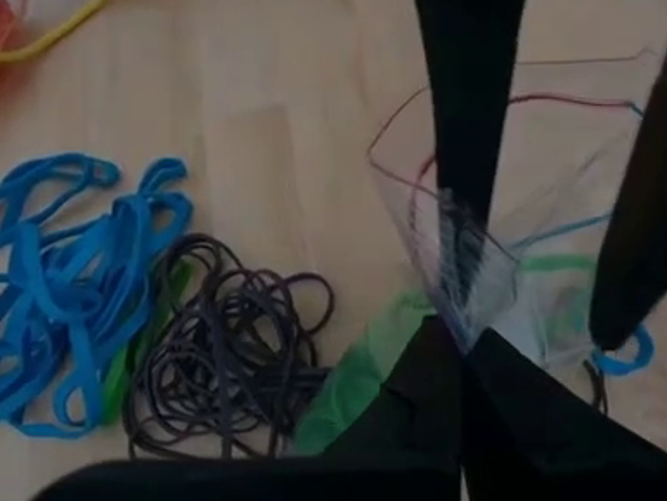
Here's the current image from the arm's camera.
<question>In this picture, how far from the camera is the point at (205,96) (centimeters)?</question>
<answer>Approximately 30.1 cm.</answer>
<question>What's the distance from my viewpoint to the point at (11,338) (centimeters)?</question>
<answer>Approximately 25.4 cm.</answer>
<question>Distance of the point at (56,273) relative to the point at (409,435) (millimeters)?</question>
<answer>Approximately 234 mm.</answer>
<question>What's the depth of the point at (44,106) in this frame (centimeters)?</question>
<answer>Approximately 31.5 cm.</answer>
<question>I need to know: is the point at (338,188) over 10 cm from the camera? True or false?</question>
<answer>True.</answer>
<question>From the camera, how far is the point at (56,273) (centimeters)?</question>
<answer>Approximately 25.8 cm.</answer>
